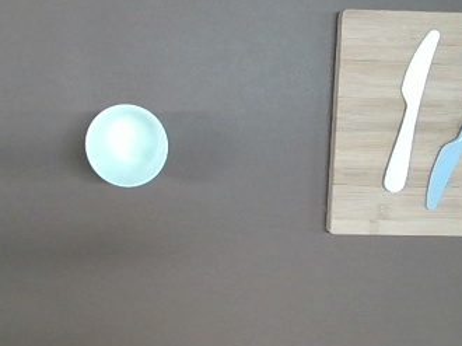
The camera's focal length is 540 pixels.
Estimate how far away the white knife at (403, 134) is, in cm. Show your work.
Actual size ≈ 16.6 cm
Edges: (390, 191), (426, 36)
Size in the image = sqrt((426 - 390)^2 + (191 - 36)^2) = 159 px
Distance from the camera = focal length * actual size / size in the image = 540 * 16.6 / 159 = 56.4 cm
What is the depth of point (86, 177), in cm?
58.3
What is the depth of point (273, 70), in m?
0.573
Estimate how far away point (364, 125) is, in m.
0.572
